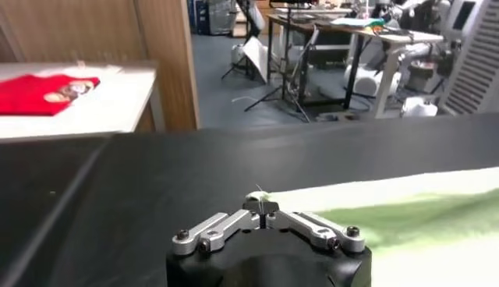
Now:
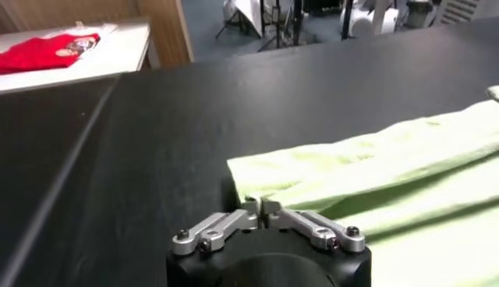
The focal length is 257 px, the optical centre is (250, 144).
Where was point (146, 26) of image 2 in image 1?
[152, 72]
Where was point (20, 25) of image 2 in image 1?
[20, 54]
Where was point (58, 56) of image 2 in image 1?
[47, 101]
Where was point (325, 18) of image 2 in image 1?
[329, 71]
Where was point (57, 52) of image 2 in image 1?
[46, 96]
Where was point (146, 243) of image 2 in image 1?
out of view
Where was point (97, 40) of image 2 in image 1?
[95, 84]
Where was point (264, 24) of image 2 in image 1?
[270, 71]
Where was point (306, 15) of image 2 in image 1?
[310, 67]
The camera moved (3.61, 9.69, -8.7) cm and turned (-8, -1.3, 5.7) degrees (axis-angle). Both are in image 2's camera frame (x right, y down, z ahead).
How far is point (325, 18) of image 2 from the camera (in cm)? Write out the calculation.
Same point in image 1: (329, 71)
Lens distortion: small
With the camera's turn undone = (329, 71) rotated by (8, 1.3, -5.7) degrees = (330, 21)
Disparity in x = 330 - 325 = 5 px, too small to triangulate
Depth by eye ≈ 344.1 cm
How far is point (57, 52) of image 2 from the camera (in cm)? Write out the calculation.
Same point in image 1: (46, 96)
Lens distortion: small
With the camera's turn undone = (46, 96) rotated by (8, 1.3, -5.7) degrees = (44, 80)
Disparity in y = 80 - 52 = 28 px
Pixels from centre = 80 - 144 = -64 px
Depth = (focal length * move down - pixels from centre * move ahead) / disparity = (257 * 9.69 - (-64) * (-8.7)) / 28 = (2490.33 - 556.8) / 28 = 1933.53 / 28 = 69.1 cm
